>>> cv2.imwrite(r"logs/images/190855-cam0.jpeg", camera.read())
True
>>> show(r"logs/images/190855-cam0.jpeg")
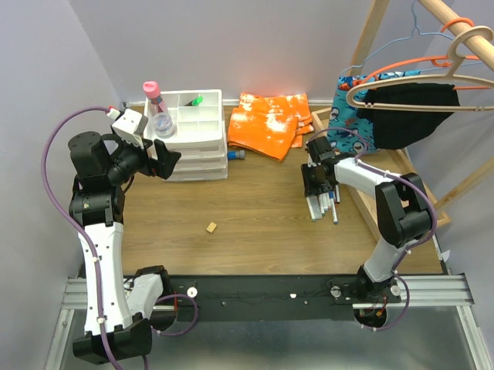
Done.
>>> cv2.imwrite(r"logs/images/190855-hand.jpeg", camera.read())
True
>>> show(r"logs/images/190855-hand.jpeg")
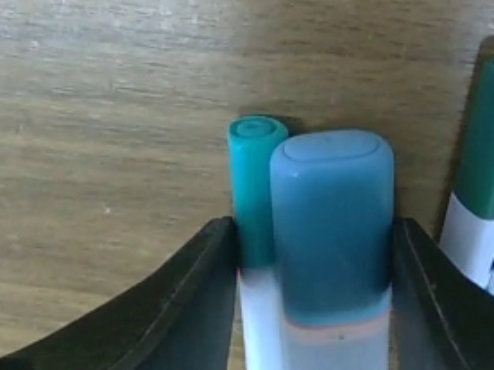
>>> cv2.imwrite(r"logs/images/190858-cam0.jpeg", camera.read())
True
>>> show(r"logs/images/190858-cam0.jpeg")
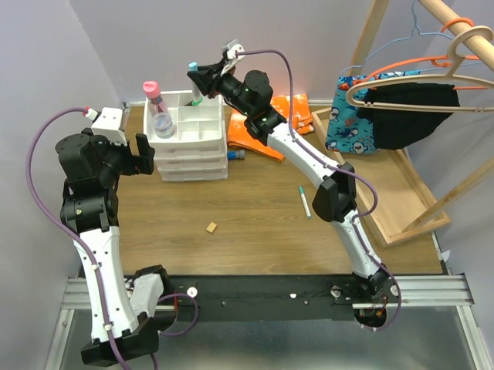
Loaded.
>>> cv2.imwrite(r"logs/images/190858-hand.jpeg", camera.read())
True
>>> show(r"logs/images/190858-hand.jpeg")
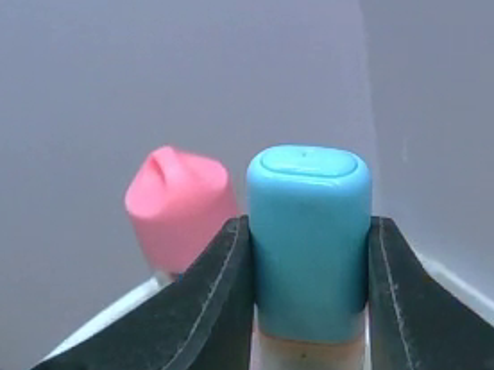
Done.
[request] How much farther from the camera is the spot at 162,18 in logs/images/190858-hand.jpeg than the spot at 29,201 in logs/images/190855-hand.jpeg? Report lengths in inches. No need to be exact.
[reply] 15 inches.
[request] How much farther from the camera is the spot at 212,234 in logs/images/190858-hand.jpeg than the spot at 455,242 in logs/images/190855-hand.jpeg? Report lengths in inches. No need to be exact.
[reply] 5 inches.
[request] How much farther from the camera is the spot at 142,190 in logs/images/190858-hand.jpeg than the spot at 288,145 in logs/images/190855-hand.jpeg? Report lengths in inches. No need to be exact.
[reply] 6 inches.
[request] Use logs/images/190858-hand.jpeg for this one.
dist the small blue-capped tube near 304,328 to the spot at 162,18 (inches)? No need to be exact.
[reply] 17 inches.
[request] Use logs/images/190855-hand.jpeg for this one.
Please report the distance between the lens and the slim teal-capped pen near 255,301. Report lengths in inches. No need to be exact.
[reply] 6 inches.
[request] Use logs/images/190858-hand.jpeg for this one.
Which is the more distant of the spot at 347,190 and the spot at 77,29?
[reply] The spot at 77,29.
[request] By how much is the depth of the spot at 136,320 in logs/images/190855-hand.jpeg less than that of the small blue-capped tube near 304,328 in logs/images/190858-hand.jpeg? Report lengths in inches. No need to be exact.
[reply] 2 inches.
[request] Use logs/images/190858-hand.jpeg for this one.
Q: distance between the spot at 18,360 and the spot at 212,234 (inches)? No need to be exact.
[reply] 16 inches.
